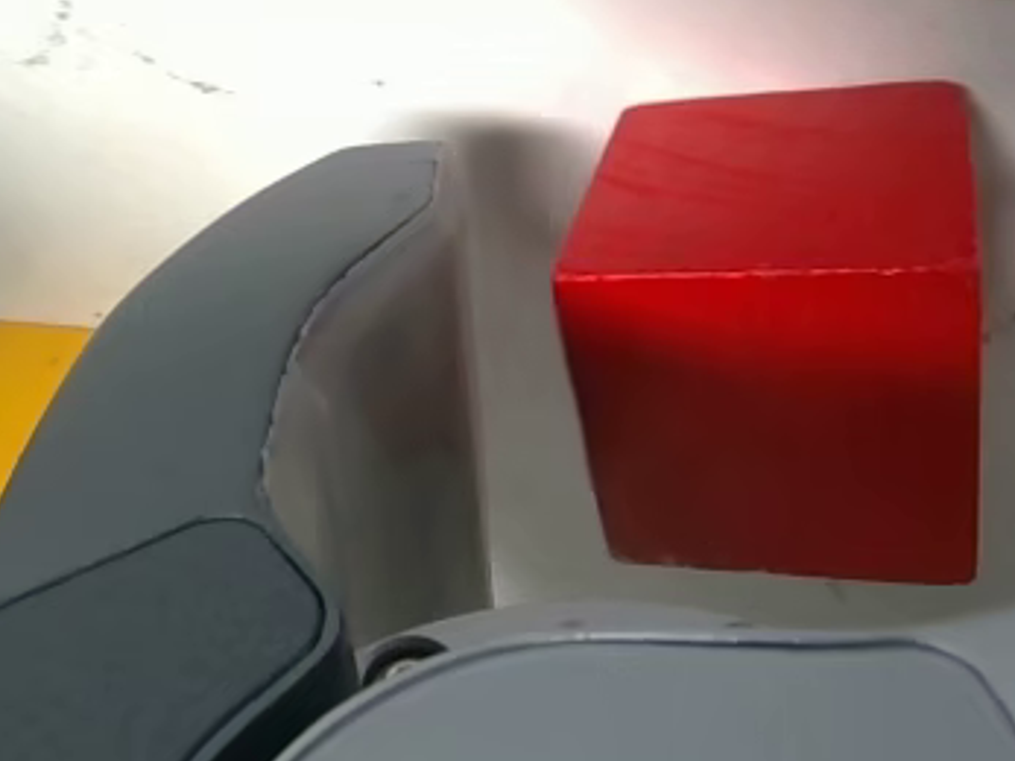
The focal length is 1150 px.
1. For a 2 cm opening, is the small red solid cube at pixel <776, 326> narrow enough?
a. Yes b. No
b
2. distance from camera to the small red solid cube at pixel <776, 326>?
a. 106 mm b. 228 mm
a
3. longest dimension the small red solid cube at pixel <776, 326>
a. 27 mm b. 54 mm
b
